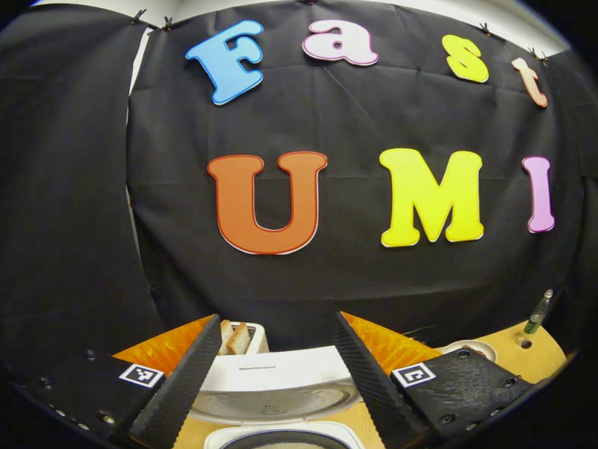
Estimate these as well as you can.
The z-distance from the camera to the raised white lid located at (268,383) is 134 mm.
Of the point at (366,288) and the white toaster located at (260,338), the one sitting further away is the point at (366,288).
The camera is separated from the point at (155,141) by 569 mm.
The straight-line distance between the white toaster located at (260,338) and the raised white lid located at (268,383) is 380 mm.
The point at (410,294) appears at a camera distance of 616 mm.
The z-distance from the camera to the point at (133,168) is 572 mm.
